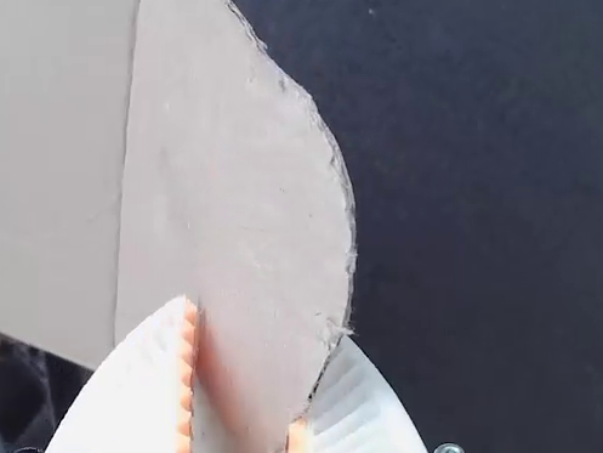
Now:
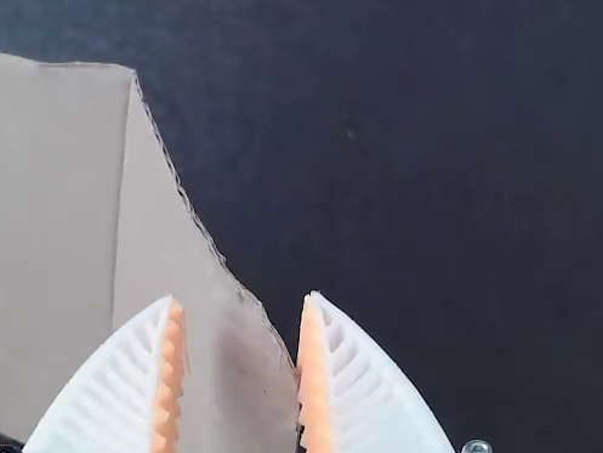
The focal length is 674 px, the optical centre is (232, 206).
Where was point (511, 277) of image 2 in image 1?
[545, 167]
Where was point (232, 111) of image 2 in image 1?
out of view
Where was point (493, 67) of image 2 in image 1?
out of view
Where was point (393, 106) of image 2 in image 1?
out of view
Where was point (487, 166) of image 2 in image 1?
[516, 52]
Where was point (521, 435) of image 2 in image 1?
[558, 341]
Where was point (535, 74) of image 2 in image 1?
out of view
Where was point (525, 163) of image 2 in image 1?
[556, 51]
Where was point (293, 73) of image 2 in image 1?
out of view
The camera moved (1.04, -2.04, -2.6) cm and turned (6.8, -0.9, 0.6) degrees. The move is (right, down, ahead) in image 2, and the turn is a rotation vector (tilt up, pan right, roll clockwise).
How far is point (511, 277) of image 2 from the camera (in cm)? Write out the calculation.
Match in image 1: (545, 167)
Lens distortion: too large to triangulate
Depth ≈ 28.4 cm
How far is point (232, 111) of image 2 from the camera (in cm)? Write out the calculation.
Match in image 1: out of view, so can't triangulate
Depth ≈ 33.9 cm
